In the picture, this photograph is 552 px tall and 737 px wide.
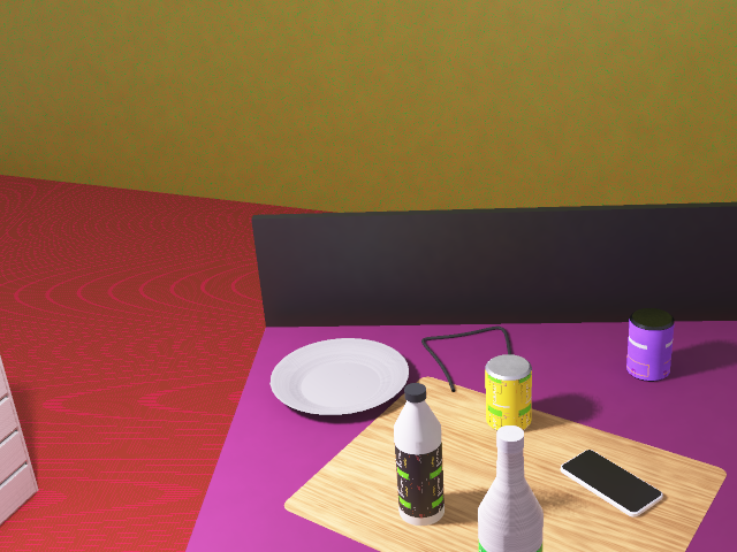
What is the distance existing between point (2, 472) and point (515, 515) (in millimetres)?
1795

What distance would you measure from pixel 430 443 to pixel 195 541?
374 millimetres

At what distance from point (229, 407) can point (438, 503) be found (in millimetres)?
1634

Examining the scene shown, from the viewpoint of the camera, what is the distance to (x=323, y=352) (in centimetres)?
180.4

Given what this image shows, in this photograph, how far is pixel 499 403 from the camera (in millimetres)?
1542

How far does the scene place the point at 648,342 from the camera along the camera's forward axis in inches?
64.27

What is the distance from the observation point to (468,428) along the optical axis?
1588 mm

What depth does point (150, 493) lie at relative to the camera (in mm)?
2591

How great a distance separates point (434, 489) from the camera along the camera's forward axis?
4.480 feet

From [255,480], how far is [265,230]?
21.80 inches

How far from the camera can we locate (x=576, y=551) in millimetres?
1322

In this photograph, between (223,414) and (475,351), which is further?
(223,414)

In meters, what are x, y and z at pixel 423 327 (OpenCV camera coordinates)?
(0.107, 0.101, 1.890)

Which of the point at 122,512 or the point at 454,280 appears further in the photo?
the point at 122,512

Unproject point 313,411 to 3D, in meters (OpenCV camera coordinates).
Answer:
(-0.092, 0.228, 1.628)

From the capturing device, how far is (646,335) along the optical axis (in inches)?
64.11
